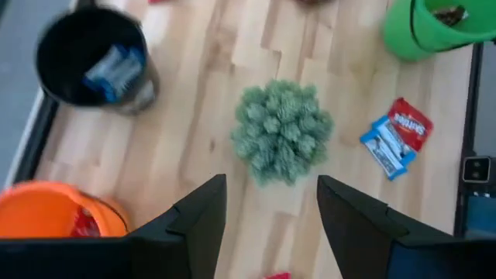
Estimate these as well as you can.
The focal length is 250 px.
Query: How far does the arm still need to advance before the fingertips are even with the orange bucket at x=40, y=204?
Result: 181 mm.
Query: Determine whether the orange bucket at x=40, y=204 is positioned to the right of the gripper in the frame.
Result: No.
